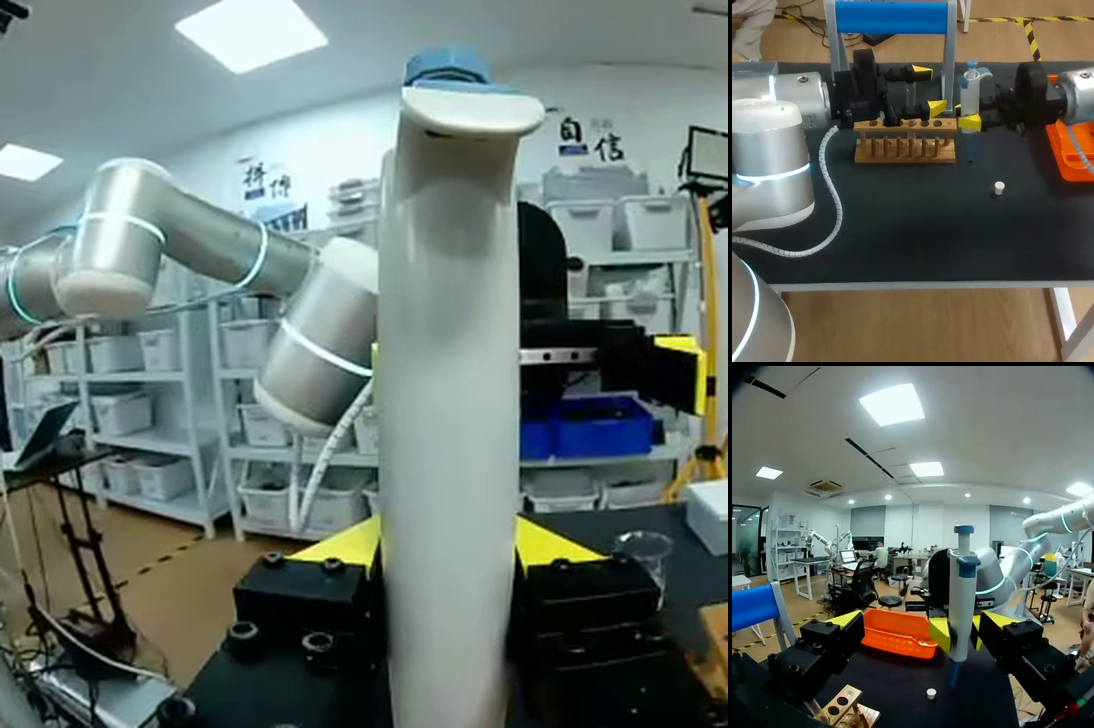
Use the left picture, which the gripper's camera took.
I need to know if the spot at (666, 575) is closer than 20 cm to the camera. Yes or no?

No

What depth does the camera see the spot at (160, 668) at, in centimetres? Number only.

125.0

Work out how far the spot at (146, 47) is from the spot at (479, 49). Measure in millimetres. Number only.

1843

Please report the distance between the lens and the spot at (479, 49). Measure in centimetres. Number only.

203.7

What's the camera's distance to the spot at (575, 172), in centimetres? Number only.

210.6

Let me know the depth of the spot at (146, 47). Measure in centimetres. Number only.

183.4

